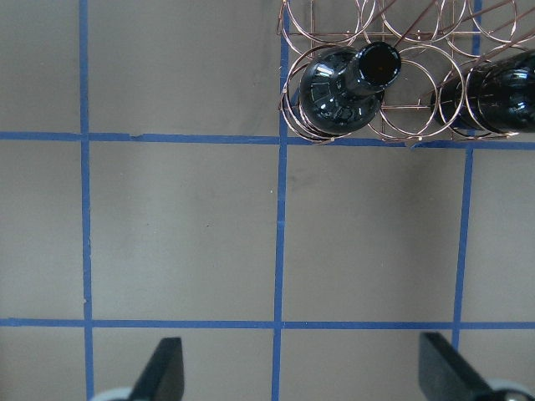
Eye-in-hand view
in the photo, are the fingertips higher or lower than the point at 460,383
higher
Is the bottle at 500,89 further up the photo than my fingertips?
yes
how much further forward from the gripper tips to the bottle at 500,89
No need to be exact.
8 inches
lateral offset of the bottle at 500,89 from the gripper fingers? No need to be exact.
right: 8 inches
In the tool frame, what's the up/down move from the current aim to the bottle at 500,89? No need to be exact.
up: 5 inches
